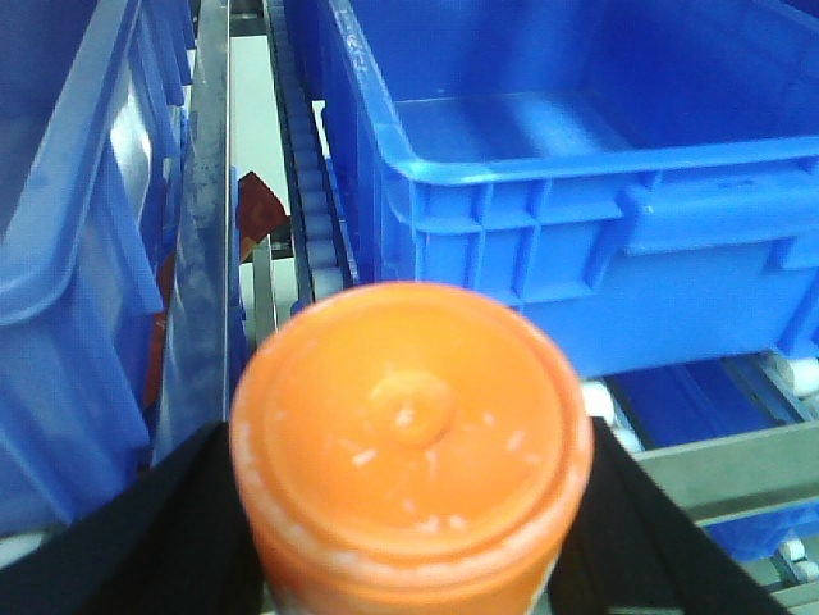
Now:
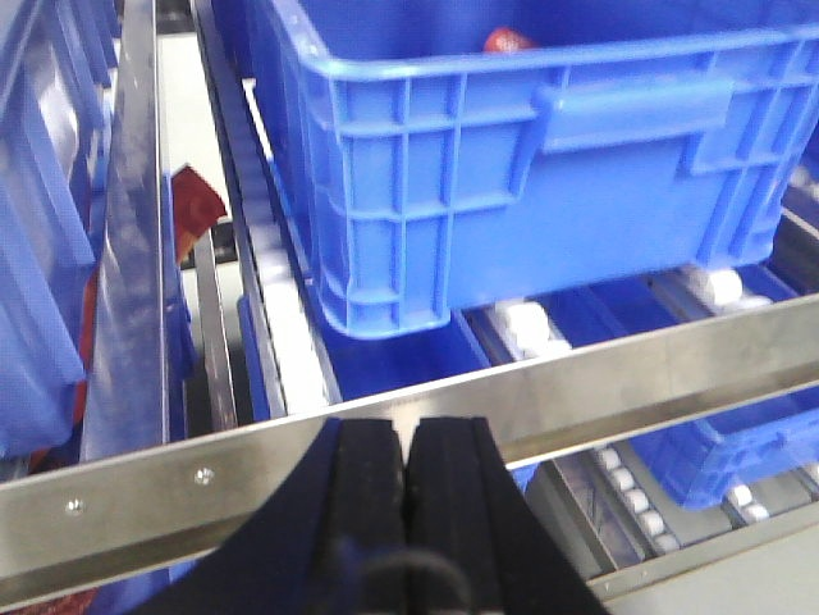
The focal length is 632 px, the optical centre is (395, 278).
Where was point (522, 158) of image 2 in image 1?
[602, 255]
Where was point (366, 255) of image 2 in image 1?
hidden
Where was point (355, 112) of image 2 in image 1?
[433, 211]
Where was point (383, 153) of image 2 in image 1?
[458, 247]
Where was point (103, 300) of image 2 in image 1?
[169, 354]
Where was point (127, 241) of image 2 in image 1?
[195, 289]
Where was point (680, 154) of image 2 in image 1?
[769, 252]
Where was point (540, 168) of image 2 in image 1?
[620, 263]
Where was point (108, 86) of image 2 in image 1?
[181, 105]
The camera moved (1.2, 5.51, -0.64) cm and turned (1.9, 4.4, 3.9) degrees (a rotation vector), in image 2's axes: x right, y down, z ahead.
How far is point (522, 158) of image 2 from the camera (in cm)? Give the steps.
Same point in image 1: (602, 255)
Lens distortion: small
Corrected for the turn = (602, 255) rotated by (-1.9, -4.4, -3.9) degrees = (548, 264)
Disparity in y = 264 - 158 = 106 px
Pixels from centre = 264 - 278 = -14 px
Depth = (focal length * move down - pixels from centre * move ahead) / disparity = (632 * 5.51 - (-14) * (-0.64)) / 106 = (3482.32 - 8.96) / 106 = 3473.36 / 106 = 32.8 cm
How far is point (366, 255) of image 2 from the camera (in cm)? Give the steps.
Same point in image 1: hidden, so can't triangulate
Depth by eye: about 34.7 cm
